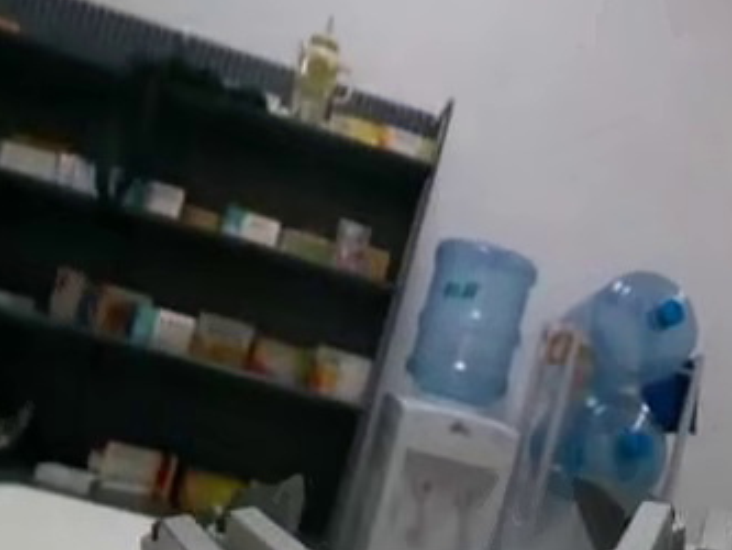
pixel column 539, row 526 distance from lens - 207 cm
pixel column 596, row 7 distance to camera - 218 cm
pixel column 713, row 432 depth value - 215 cm
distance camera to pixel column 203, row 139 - 203 cm
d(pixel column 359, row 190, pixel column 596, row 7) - 92 cm
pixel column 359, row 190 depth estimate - 206 cm
